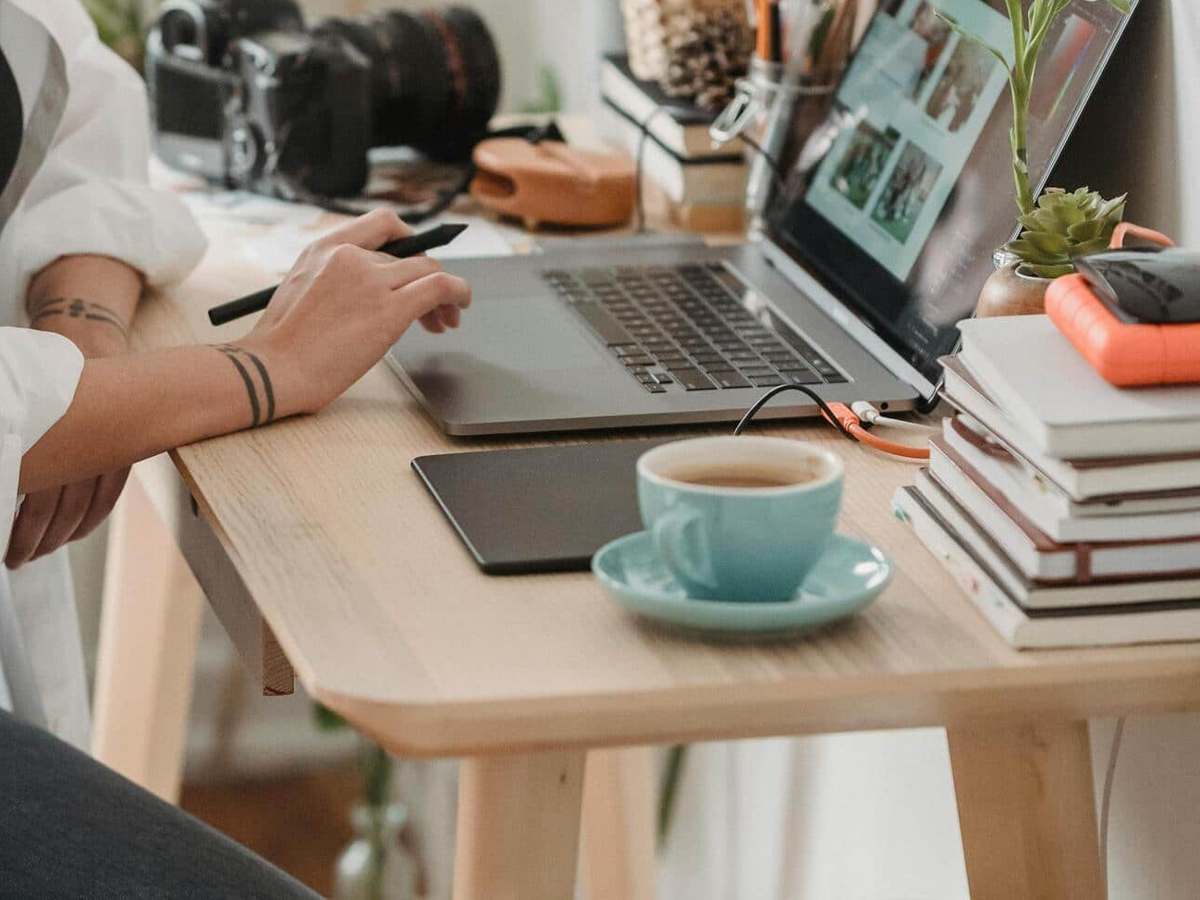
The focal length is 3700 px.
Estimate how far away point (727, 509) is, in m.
1.98
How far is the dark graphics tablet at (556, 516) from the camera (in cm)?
216.0
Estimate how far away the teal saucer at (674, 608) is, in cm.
199.2
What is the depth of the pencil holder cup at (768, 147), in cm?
276.4
